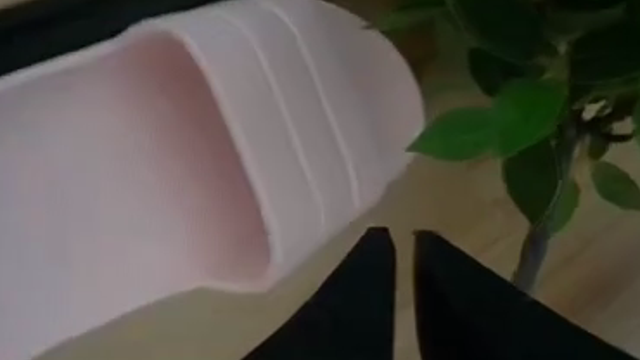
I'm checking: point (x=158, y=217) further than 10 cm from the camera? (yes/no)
yes

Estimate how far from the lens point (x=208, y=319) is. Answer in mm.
~252 mm

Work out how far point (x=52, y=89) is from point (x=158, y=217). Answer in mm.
~50 mm

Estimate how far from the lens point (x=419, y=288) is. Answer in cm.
~10.0 cm

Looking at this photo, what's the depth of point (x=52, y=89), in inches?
~6.7 in

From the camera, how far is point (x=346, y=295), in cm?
~7.7 cm

